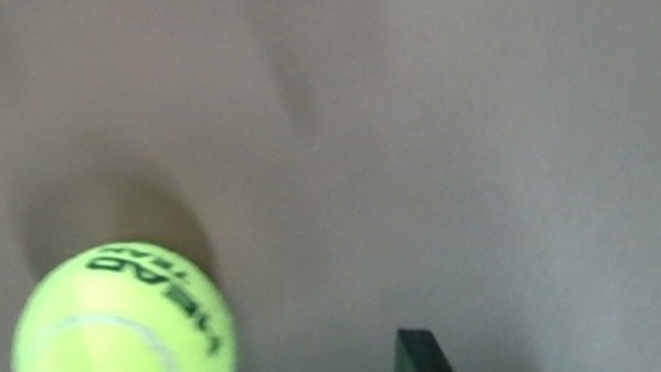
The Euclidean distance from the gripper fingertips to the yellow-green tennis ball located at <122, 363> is 31 millimeters.
